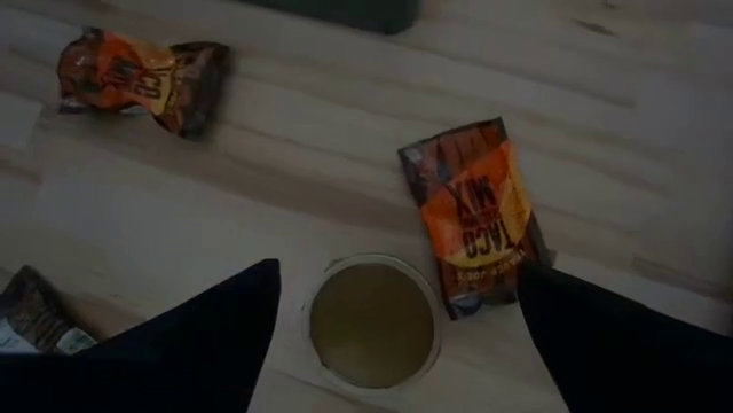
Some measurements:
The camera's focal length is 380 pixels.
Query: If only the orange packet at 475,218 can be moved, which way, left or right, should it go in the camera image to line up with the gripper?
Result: left
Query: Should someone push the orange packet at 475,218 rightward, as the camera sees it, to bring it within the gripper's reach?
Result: no
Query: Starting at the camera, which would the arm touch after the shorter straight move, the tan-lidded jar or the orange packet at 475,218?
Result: the tan-lidded jar
